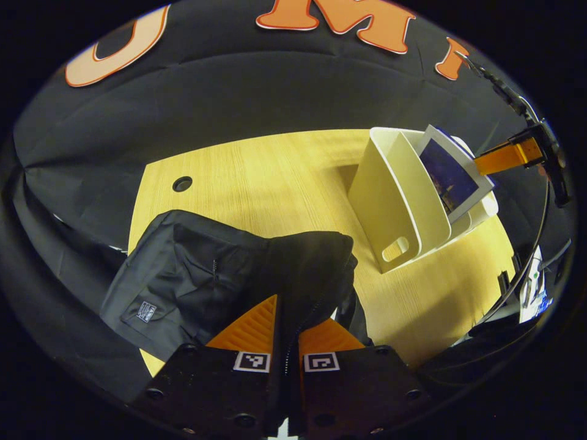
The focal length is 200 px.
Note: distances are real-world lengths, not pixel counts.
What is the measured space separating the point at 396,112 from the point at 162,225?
77.5 centimetres

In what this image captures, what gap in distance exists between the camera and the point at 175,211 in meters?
0.326

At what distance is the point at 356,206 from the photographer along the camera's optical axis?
1.365ft

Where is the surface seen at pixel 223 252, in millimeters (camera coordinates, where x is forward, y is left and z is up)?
(320, 121, -65)

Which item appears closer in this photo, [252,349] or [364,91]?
[252,349]

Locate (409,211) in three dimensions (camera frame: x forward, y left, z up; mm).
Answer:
(249, -170, 15)

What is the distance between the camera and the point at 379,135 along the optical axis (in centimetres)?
31.4

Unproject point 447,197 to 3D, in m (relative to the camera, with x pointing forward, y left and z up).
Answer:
(0.278, -0.287, 0.049)

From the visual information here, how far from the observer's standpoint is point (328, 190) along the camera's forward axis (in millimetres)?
455

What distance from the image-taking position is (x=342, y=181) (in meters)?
0.473

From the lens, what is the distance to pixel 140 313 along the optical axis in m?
0.216

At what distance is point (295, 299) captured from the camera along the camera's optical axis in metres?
0.121

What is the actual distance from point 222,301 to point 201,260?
0.087 m

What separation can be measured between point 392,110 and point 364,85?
0.186 meters

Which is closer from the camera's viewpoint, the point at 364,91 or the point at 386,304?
the point at 386,304

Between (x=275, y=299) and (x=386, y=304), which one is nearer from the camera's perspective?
(x=275, y=299)

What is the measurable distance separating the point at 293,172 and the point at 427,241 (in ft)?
1.163

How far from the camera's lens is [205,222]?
333 mm

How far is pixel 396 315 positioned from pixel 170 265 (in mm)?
442

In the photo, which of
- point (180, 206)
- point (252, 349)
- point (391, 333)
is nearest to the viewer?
point (252, 349)

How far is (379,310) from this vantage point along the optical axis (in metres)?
0.316

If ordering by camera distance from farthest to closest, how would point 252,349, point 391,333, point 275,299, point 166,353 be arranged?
point 391,333, point 166,353, point 275,299, point 252,349

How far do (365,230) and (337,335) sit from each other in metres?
0.339
